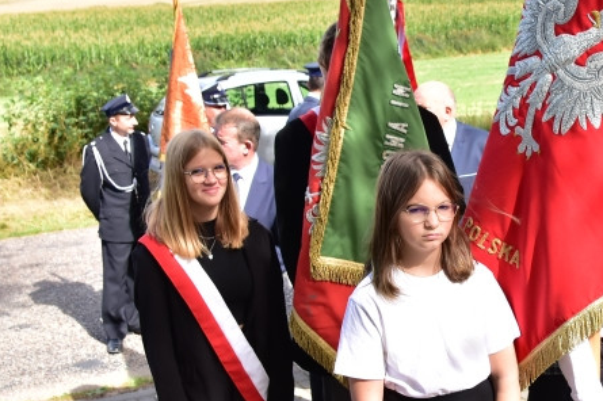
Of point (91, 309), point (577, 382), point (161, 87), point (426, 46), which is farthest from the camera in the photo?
point (426, 46)

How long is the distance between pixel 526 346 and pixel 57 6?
62824 millimetres

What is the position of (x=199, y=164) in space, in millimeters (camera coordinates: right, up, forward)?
(-366, 132, 3703)

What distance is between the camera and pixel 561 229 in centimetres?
312

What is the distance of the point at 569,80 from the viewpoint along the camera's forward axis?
10.3 ft

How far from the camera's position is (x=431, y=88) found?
458 centimetres

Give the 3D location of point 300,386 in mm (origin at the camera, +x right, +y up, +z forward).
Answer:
(-2, -1309, 6905)

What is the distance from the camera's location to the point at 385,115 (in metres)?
3.80

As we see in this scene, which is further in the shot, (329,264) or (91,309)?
(91,309)

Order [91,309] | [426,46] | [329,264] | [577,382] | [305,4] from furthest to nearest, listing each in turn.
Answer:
[305,4] > [426,46] > [91,309] > [329,264] > [577,382]

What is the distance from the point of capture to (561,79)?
3.17m

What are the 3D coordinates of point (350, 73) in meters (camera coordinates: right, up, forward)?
(0.19, 0.49, 3.78)

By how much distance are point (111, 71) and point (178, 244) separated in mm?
15238

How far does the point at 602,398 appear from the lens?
9.85ft

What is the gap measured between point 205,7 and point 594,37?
5300 cm

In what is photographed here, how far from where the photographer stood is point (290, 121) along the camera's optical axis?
4529mm

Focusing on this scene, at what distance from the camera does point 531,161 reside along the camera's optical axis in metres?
3.20

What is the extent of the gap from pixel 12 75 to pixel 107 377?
98.7 ft

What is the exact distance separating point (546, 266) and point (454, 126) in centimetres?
184

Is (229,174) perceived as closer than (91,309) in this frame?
Yes

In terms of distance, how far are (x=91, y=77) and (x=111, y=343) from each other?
10.8m

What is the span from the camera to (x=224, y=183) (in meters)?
3.78

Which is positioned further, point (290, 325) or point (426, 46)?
point (426, 46)
